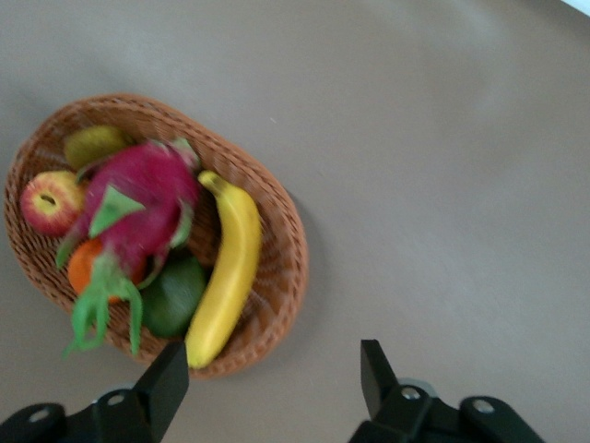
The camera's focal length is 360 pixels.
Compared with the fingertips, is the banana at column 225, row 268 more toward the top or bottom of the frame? top
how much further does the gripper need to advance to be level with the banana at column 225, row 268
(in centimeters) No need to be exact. about 20 centimeters
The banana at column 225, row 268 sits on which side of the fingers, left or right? left
